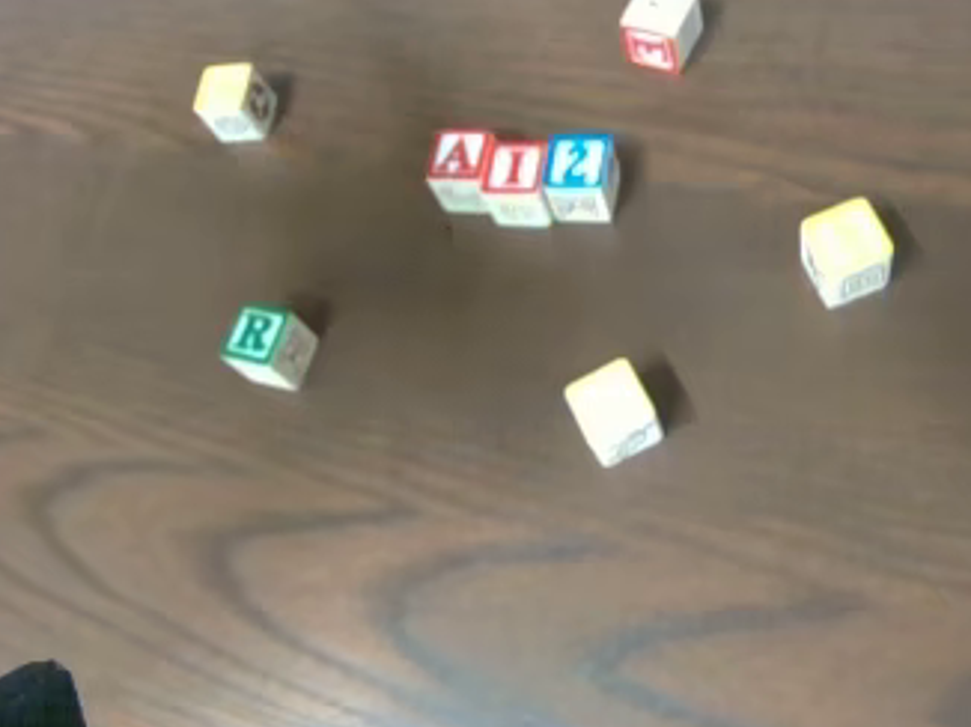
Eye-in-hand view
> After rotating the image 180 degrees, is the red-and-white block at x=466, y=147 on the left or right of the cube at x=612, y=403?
right
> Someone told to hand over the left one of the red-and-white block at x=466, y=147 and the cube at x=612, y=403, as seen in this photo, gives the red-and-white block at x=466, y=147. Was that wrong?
no
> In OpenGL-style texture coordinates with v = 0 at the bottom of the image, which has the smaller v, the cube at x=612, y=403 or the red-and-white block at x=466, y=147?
the cube
